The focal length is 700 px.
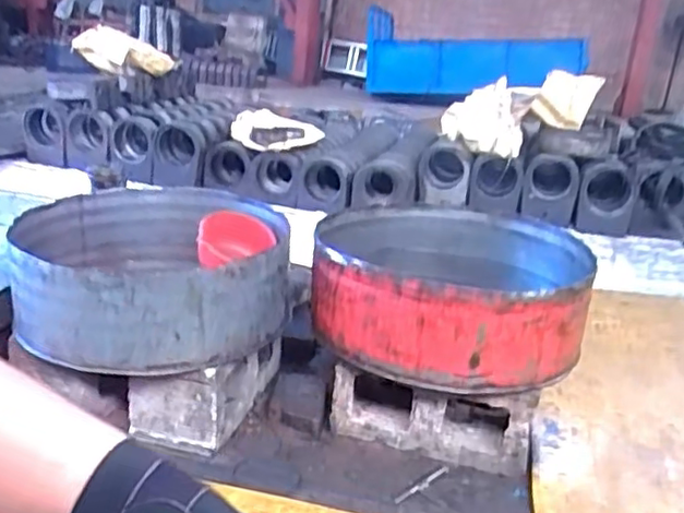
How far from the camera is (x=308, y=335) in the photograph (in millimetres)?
1750

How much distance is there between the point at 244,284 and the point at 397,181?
1615mm

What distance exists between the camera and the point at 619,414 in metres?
1.50

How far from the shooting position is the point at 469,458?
1315 millimetres

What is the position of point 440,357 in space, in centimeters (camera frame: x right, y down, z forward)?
(16.8, 17.4, 120.2)

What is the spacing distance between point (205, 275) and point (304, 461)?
1.349 feet

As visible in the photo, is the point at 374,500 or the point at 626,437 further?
the point at 626,437

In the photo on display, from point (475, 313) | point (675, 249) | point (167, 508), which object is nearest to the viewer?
point (167, 508)

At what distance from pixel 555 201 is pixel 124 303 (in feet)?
6.64

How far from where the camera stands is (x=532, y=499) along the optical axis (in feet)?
4.01

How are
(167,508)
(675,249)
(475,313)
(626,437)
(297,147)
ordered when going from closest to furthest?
(167,508)
(475,313)
(626,437)
(675,249)
(297,147)

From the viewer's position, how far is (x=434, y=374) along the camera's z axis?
1.22 m

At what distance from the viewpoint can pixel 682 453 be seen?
1.38 meters

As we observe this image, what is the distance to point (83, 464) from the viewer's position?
34.7 cm

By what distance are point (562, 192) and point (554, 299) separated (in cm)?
166.7

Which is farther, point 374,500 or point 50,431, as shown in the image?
point 374,500

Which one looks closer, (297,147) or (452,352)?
(452,352)

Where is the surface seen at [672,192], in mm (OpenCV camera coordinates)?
(1228, -237, 2627)

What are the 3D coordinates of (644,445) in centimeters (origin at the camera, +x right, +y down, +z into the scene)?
(60.0, 37.6, 140.3)

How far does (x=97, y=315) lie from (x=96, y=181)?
1.13m

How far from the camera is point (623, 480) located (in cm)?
129.7

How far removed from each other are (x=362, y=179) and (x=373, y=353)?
63.56 inches

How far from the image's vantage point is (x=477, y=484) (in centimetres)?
128.2
